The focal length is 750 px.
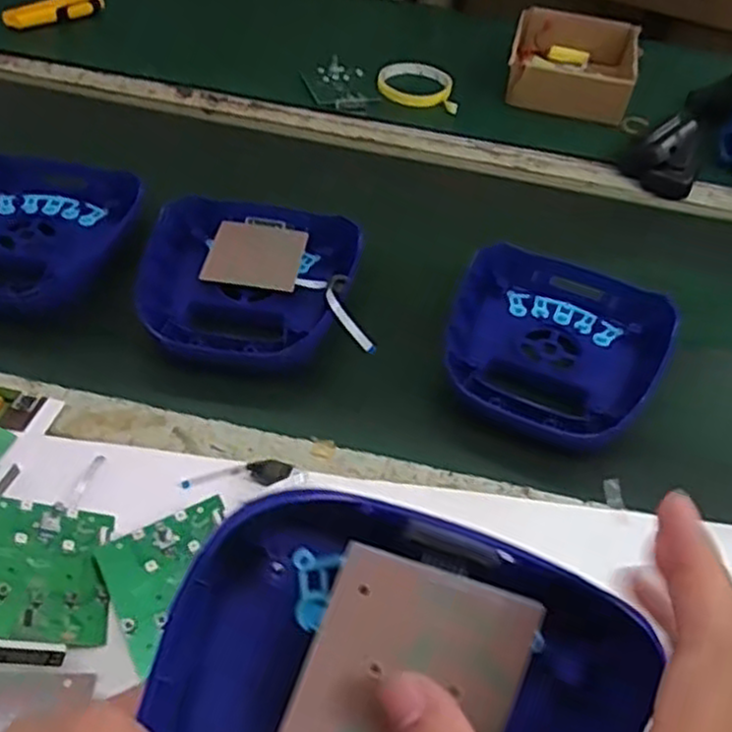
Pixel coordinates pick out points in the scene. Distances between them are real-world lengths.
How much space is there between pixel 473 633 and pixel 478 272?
1.271 feet

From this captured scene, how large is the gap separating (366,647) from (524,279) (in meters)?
0.440

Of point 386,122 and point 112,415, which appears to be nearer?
point 112,415

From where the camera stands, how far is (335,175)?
89.1 centimetres

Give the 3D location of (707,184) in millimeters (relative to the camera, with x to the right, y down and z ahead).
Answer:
(355, -189, 781)

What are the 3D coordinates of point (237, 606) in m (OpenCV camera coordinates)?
(-0.044, 0.082, 0.255)

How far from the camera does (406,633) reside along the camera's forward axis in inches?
9.90

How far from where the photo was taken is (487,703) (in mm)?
258

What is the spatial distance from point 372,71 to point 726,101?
1.383 feet

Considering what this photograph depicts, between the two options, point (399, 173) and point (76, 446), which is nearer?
point (76, 446)

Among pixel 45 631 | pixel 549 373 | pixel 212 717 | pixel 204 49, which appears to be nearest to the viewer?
pixel 212 717

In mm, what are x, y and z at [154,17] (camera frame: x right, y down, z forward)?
(-266, -439, 947)

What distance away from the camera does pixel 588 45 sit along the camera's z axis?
3.049 ft

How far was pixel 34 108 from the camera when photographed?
0.850 m

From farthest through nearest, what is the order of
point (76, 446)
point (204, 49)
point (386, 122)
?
point (204, 49)
point (386, 122)
point (76, 446)

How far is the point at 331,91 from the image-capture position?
84.5 cm

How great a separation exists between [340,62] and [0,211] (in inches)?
16.92

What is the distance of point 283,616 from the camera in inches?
10.25

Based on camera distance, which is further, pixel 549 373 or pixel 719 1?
pixel 719 1

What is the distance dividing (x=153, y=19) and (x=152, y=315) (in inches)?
22.88

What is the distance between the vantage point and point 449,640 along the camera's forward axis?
0.255m

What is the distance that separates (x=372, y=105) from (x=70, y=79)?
336mm

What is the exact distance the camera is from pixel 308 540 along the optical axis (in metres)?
0.258
